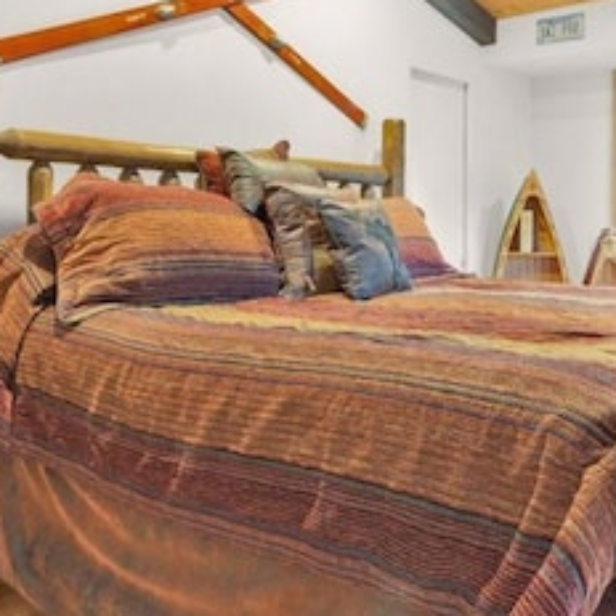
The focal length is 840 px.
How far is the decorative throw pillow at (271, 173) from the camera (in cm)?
292.4
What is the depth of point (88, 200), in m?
2.338
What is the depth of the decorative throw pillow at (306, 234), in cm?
274.2
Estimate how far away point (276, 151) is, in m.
3.025
